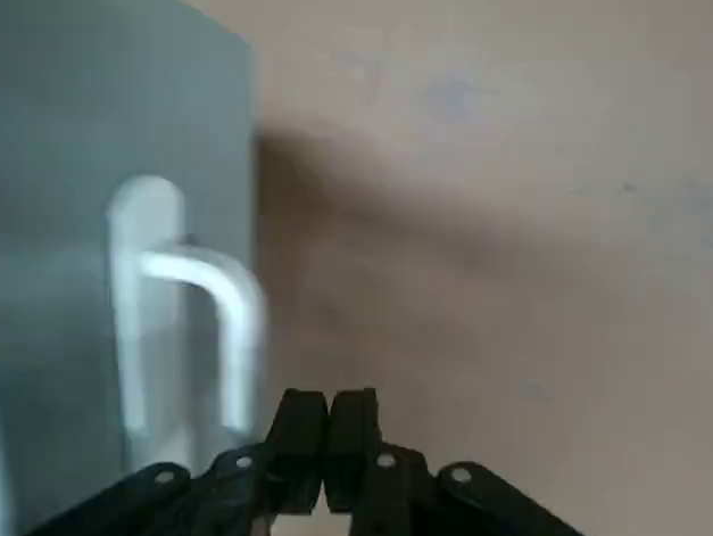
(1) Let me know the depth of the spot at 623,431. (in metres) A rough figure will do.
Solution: 0.39m
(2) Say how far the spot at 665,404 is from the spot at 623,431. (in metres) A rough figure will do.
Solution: 0.04m
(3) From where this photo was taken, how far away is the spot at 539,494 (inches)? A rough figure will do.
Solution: 17in
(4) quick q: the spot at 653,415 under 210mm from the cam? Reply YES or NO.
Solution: NO
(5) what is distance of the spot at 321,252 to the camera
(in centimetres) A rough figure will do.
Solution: 39cm
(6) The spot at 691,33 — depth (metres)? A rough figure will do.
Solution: 0.30m
